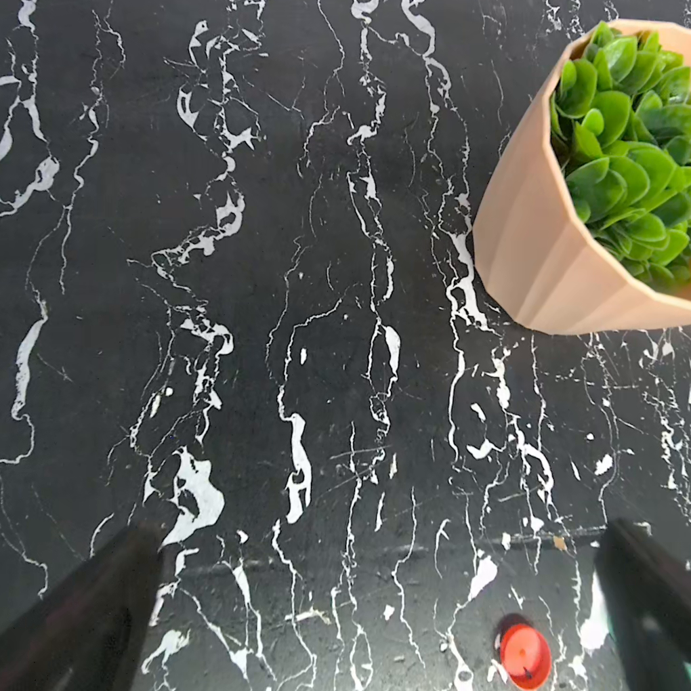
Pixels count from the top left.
Query: If the image were mistakenly rotated a full 360 degrees, which side of centre would the green plant land on, left or right?
Result: Right
Query: Should the gripper head right in the camera's view if it wants to get sideways closer to the green plant?
Result: Yes
Query: Which side, left or right, should the arm veer to deliberately nudge the plant pot @ 549,274?
Result: Right
Query: Is it false that the plant pot @ 549,274 sits right of the photo's centre?
Result: No
